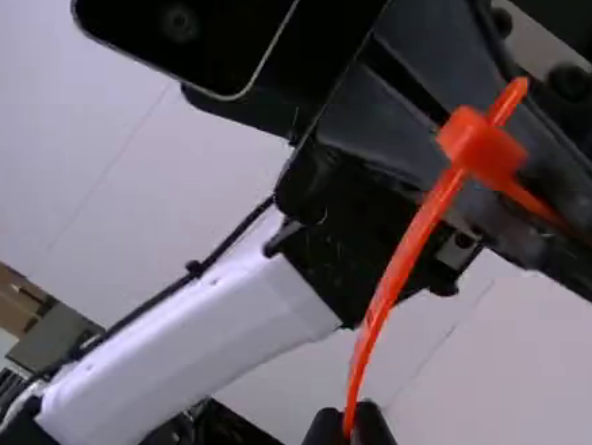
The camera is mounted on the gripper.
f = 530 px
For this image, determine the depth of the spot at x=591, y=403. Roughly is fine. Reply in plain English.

Estimated at 55 centimeters.

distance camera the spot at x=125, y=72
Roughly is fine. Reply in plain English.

The spot at x=125, y=72 sits about 79 centimeters away.

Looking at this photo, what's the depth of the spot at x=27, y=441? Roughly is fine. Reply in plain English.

29 centimeters.

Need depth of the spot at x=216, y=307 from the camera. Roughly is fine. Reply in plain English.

The camera is 26 centimeters from the spot at x=216, y=307.

